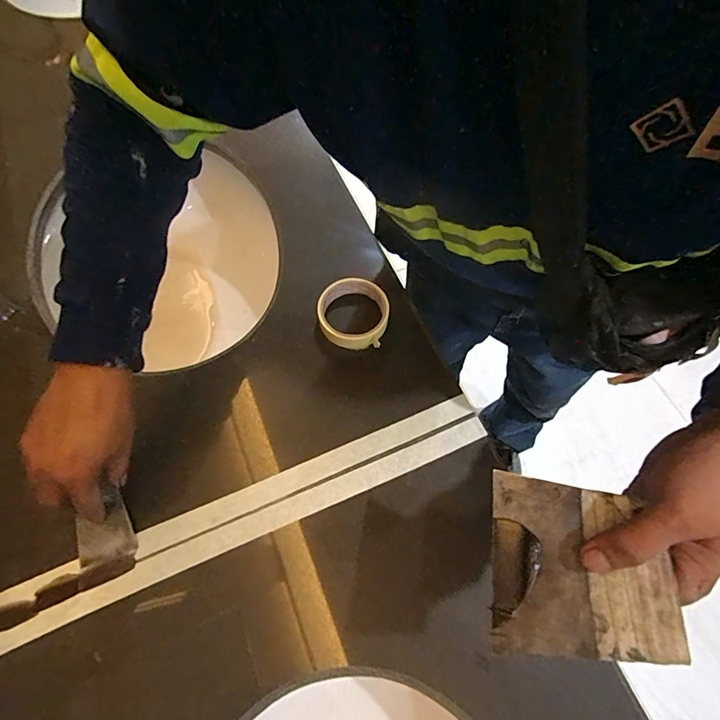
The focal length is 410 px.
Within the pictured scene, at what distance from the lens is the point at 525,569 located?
0.263 meters

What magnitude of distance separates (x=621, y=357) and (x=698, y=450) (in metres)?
0.112

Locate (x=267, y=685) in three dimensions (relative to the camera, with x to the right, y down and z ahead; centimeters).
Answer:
(-8.3, 29.3, 36.8)

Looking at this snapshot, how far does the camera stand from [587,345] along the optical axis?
0.345 m

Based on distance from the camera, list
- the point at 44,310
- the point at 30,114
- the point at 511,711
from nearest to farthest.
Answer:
1. the point at 511,711
2. the point at 44,310
3. the point at 30,114

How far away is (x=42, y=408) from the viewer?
1.122ft

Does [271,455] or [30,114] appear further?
[30,114]

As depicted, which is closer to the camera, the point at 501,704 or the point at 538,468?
the point at 501,704

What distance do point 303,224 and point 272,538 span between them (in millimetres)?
421

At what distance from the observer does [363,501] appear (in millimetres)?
437

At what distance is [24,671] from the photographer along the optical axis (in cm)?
37.1

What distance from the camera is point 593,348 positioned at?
341 mm

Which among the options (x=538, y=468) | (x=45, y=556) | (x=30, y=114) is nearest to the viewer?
(x=45, y=556)

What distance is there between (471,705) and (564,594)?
20.3 cm

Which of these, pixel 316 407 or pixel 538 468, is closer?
pixel 316 407

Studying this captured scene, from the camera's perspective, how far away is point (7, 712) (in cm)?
36.4

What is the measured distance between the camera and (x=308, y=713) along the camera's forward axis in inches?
19.48

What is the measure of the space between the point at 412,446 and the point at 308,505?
0.425ft

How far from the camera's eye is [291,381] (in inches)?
19.34

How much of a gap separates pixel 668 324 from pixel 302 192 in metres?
0.493

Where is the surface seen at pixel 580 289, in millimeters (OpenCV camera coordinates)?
(173, -55, 322)

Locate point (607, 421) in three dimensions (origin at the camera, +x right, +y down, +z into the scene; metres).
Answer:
(0.804, 0.200, 1.333)

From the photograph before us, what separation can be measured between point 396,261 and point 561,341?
12.48 inches
